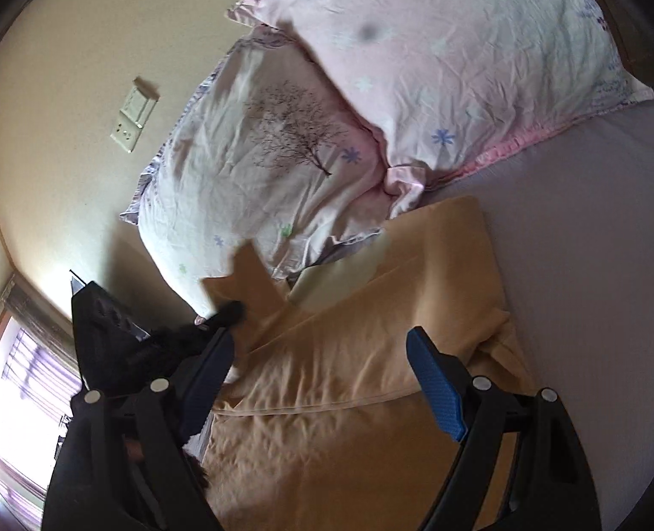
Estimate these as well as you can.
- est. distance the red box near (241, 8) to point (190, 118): no red box in this image
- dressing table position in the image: not in this picture
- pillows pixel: (280, 157)
